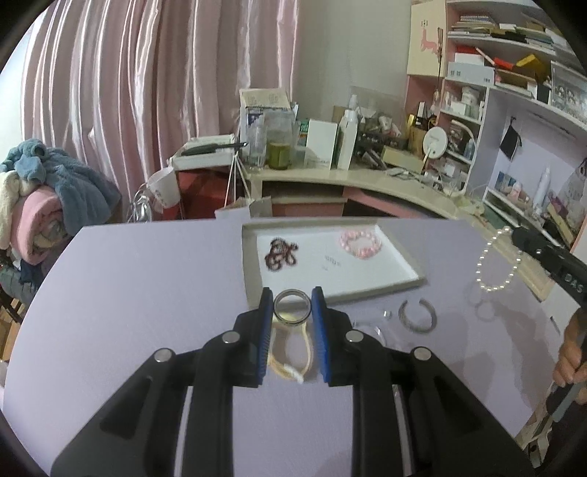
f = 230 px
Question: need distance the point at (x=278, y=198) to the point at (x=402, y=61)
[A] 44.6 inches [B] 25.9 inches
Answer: A

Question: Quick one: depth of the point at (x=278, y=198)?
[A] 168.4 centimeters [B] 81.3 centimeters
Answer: B

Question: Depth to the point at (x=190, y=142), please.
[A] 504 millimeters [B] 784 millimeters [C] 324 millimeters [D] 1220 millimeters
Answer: B

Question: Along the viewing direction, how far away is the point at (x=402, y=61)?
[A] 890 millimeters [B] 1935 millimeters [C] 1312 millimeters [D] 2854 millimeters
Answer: A

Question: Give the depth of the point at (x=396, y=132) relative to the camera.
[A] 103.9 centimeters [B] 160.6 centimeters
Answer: A

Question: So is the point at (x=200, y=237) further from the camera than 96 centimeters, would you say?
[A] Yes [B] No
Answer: B

